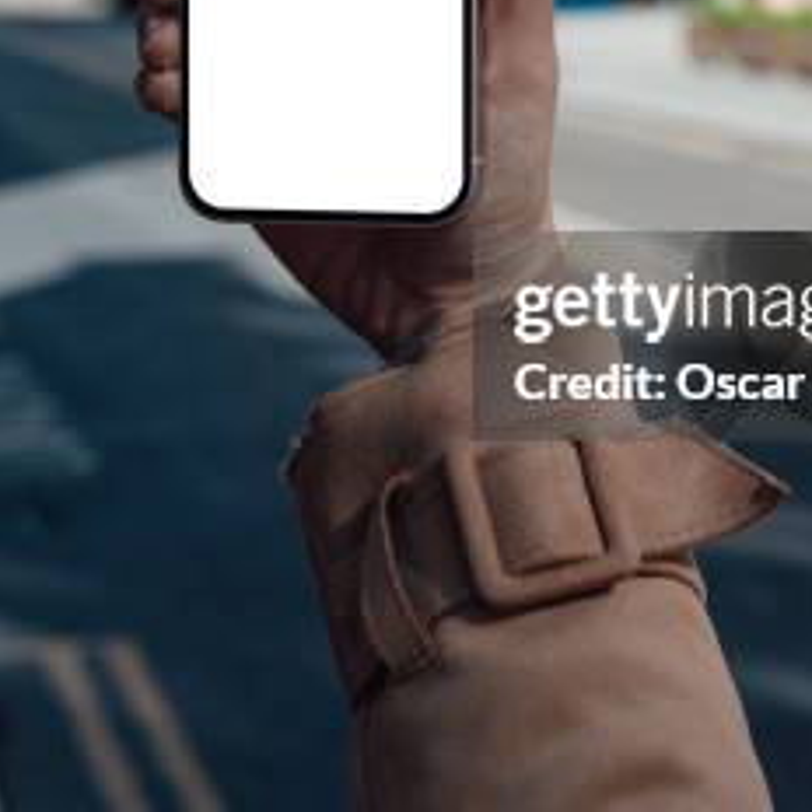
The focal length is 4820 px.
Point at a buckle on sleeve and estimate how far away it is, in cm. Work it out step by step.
Location: (551, 575)
Edge pixels: (453, 512), (642, 558)
Apparent span = sqrt((642 - 453)^2 + (558 - 512)^2) = 195 px
Real span ≈ 4.8 cm
Distance = focal length * real span / apparent span = 4820 * 4.8 / 195 = 118.6 cm
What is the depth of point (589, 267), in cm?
116.0
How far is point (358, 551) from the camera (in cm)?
122.7
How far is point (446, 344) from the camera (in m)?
1.19
